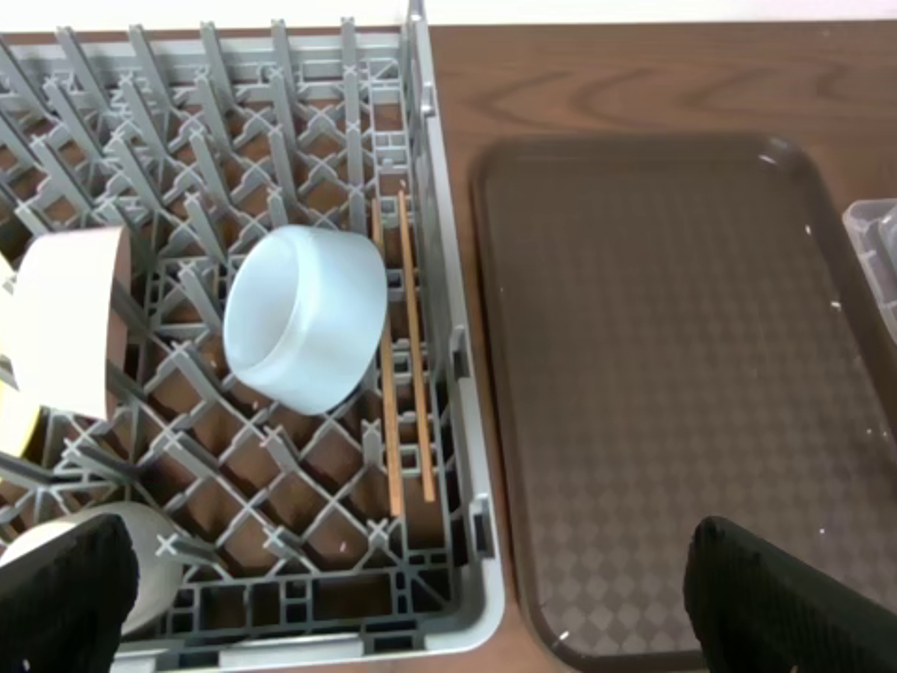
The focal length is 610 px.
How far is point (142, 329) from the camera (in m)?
0.427
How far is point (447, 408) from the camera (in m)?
0.397
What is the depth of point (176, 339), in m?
0.441
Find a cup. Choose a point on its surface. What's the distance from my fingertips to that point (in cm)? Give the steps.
Where the fingertips would meet: at (396, 552), depth: about 9.5 cm
Cup: at (305, 316), depth: about 32.5 cm
Ahead = object depth - fingertip depth = 32.5 - 9.5 = 23.0 cm
Right of the fingertips: about -5.1 cm
Down from the fingertips: about -4.5 cm
Straight-line distance = sqrt(ahead^2 + right^2 + down^2) = sqrt(23.0^2 + (-5.1)^2 + (-4.5)^2) = 24.0 cm
